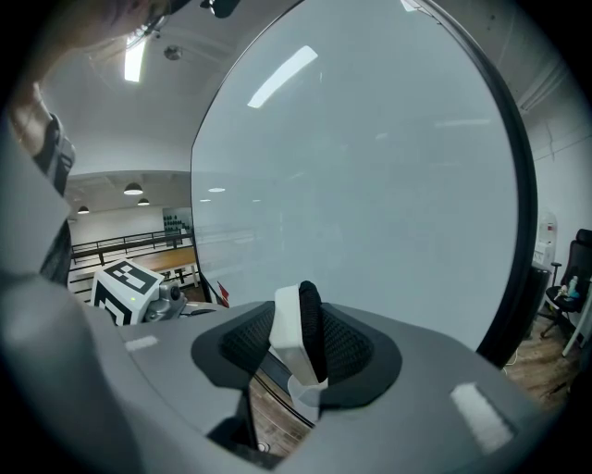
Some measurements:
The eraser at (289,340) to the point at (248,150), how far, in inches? 11.7 inches
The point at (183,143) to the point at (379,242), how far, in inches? 122.4 inches
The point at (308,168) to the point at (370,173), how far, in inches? 2.9 inches
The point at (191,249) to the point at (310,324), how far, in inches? 102.3 inches
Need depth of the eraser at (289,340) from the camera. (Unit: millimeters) 90 millimeters
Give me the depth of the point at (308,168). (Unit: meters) 0.155 meters
